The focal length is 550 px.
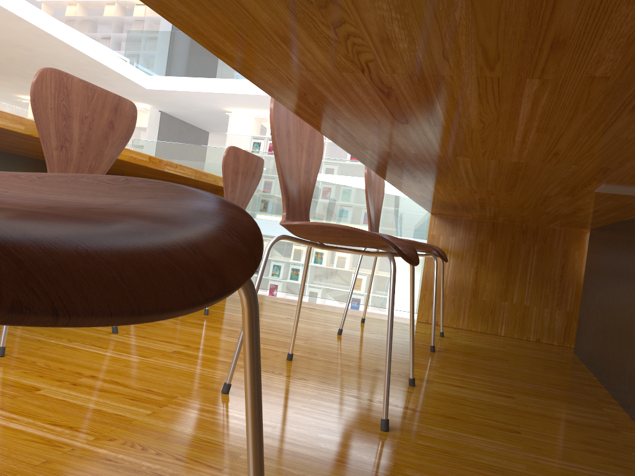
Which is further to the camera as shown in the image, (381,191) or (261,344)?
(381,191)

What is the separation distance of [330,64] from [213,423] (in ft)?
2.38

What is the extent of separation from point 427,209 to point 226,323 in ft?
3.46

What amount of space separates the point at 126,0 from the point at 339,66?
11303 millimetres

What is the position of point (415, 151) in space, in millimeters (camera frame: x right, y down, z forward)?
(187, -164, 1045)

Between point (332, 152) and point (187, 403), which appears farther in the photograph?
point (332, 152)

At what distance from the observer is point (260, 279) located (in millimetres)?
1251

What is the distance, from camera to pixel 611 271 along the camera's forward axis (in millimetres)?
1937

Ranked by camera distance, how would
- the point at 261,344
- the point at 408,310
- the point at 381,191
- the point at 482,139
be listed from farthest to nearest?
1. the point at 408,310
2. the point at 381,191
3. the point at 261,344
4. the point at 482,139

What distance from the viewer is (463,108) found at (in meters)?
0.69

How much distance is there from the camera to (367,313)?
289cm

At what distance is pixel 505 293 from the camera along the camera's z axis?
106 inches

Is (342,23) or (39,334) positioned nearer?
(342,23)

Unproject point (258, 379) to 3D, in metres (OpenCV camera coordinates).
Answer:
(-0.04, 0.10, 0.39)

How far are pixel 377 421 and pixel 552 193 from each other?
2.38 ft

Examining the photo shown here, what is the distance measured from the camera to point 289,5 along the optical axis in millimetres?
444

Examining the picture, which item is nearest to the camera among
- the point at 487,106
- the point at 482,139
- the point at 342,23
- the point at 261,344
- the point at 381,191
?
the point at 342,23

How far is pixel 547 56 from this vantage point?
0.48 meters

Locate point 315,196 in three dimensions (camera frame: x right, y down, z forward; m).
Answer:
(-0.01, -0.23, 3.01)

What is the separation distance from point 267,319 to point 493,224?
4.05 ft

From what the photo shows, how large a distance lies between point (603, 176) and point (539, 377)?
3.27 ft

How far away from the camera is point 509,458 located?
1050 millimetres

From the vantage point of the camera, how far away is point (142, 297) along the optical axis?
22cm
